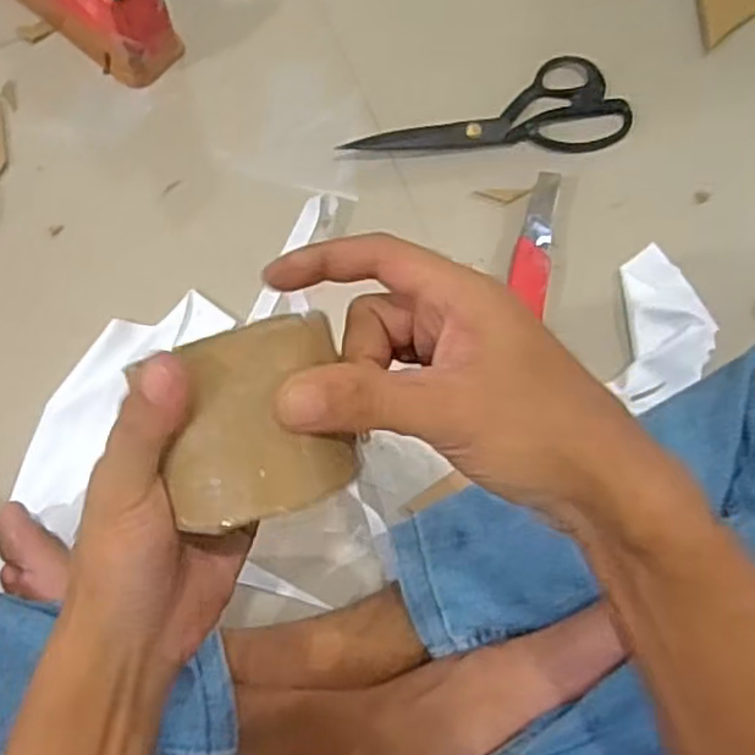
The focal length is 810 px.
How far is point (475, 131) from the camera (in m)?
0.610
